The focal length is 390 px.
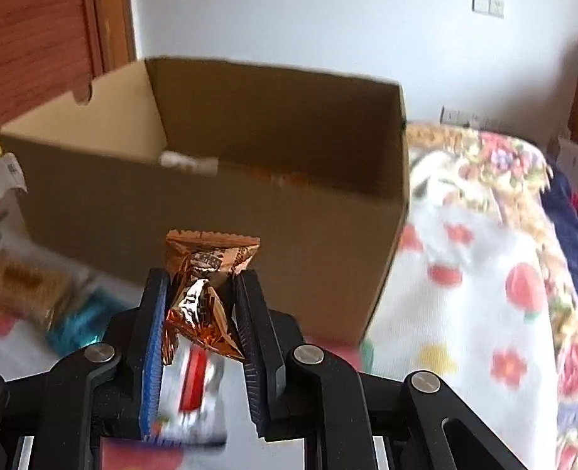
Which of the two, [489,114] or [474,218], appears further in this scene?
[489,114]

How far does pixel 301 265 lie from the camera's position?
0.226m

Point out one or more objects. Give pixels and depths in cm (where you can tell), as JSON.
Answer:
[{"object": "clear cracker pack", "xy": [17, 284]}, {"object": "red-and-white packet", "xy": [195, 391], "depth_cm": 20.5}, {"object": "blue wrapper", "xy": [80, 322], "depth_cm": 23.5}, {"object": "copper foil snack packet", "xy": [207, 291], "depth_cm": 10.9}, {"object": "open cardboard box", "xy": [211, 216], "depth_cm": 21.9}]

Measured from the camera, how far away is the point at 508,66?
1.586 m

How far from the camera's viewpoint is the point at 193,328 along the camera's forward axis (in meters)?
0.104

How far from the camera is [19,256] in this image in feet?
0.969

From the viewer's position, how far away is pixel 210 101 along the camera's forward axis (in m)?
0.421

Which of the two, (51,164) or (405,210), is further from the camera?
(51,164)

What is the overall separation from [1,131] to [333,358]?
0.297m

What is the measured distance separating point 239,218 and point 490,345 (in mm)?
221

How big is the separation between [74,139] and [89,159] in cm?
13.7

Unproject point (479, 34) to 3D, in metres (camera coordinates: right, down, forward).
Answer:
(0.985, -0.898, 1.543)

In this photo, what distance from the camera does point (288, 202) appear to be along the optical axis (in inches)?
7.85

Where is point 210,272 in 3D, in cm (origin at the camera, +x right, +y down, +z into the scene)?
(-2.3, 1.1, 11.4)

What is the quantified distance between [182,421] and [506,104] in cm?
206.6

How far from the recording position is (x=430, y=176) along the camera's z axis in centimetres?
97.8

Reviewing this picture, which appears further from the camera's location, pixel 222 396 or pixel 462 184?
pixel 462 184

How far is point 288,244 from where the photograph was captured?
218 millimetres
